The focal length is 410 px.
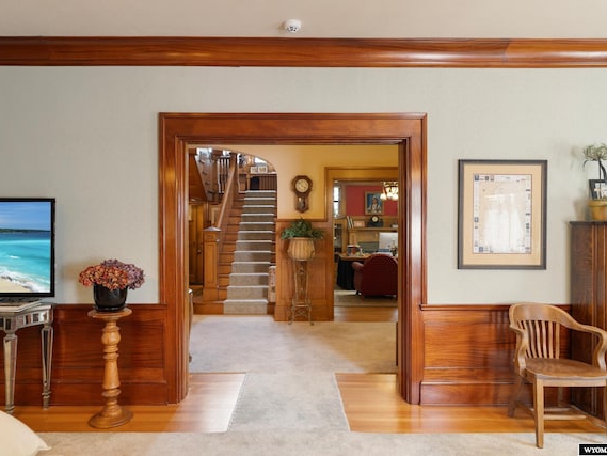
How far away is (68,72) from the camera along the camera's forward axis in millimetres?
3183

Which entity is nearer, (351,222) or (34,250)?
(34,250)

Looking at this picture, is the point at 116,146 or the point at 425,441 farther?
the point at 116,146

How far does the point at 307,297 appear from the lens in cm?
632

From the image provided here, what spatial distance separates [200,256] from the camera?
29.2 feet

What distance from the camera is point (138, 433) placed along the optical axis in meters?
2.77

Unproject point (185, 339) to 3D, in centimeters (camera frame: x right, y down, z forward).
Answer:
(-97, 90, 335)

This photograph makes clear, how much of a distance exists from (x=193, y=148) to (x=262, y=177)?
141 inches

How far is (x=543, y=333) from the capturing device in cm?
310

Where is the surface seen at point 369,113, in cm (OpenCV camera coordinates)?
(52, -90, 325)

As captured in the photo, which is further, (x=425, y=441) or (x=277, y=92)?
(x=277, y=92)

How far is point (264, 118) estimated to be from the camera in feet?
10.6

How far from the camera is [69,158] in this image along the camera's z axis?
3.18 metres

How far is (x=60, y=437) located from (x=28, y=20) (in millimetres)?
2815

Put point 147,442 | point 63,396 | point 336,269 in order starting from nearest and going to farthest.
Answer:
point 147,442, point 63,396, point 336,269

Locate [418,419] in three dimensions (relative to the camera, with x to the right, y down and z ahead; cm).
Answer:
(83, 138, 301)

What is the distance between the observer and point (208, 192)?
937cm

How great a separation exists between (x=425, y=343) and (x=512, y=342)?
683 mm

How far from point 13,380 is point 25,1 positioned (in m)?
2.51

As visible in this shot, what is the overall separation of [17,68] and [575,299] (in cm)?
467

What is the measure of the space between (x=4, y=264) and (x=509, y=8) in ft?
12.9

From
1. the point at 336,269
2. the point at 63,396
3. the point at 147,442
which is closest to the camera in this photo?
the point at 147,442

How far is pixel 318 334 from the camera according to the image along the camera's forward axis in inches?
217
